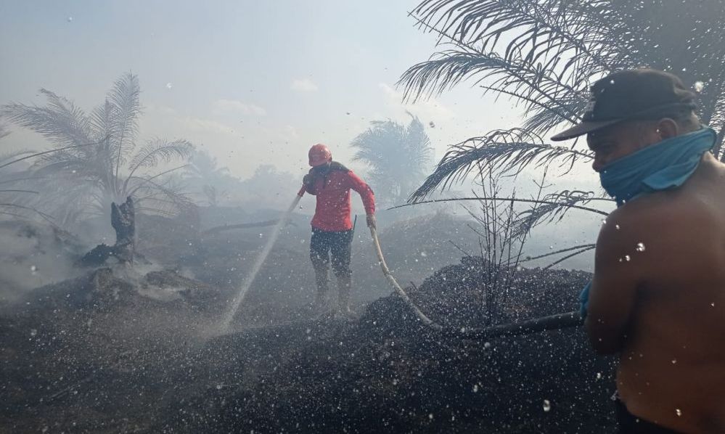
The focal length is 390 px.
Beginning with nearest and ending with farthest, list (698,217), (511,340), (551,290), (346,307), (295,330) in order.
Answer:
(698,217) < (511,340) < (551,290) < (295,330) < (346,307)

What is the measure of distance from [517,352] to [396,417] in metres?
1.08

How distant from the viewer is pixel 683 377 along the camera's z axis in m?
1.19

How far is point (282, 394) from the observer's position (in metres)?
3.17

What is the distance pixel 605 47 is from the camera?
3.82m

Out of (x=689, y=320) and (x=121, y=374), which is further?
(x=121, y=374)

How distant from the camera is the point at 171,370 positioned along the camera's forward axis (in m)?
4.23

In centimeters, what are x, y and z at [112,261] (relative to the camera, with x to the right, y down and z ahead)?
(-615, 110, 962)

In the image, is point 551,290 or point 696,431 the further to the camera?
point 551,290

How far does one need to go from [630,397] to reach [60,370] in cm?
526

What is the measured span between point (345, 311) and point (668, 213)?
5.33 metres

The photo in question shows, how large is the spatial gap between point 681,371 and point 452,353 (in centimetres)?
207

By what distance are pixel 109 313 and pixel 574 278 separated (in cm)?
670

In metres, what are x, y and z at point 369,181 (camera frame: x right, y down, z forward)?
(0.45, -2.21, 24.03)

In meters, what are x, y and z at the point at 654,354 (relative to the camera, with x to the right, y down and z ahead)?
(0.93, 0.44, 1.24)

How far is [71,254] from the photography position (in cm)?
942

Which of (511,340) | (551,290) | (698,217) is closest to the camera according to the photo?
(698,217)

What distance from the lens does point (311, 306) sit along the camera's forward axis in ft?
24.2

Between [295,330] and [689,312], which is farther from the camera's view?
[295,330]

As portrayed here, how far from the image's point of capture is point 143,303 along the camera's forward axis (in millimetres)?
6840

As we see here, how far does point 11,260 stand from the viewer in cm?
822

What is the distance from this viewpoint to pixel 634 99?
1.36 metres

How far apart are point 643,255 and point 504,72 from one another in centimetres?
340
